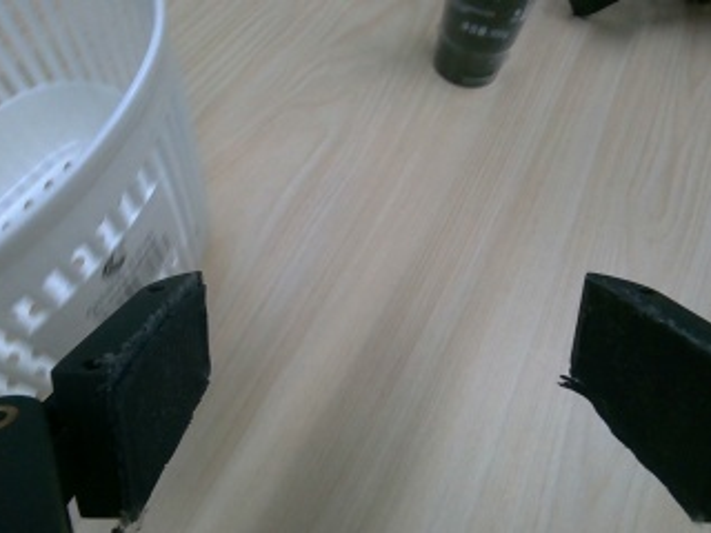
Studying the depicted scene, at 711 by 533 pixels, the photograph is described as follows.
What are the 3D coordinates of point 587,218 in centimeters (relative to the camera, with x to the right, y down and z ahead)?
(11.0, -2.3, 23.0)

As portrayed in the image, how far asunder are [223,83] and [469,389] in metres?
0.19

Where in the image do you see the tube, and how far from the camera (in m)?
(478, 38), 0.237 m

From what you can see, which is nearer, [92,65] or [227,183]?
[92,65]

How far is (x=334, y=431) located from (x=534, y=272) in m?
0.11

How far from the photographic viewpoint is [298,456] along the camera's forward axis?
6.69 inches

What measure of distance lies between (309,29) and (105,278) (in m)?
0.21

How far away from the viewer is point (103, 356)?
6.4cm

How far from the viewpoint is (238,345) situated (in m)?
0.19

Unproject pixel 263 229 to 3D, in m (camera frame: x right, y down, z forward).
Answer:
(-0.040, -0.016, 0.211)

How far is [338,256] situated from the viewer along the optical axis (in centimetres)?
20.8

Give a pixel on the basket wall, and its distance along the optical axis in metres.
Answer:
(21,223), 0.088 metres

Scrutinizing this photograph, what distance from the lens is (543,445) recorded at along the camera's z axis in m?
0.18

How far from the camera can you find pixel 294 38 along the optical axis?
270mm

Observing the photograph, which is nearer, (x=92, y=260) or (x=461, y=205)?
(x=92, y=260)

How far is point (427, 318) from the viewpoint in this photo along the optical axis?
0.20 metres

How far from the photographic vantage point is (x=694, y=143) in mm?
260

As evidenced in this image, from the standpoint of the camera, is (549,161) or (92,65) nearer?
(92,65)
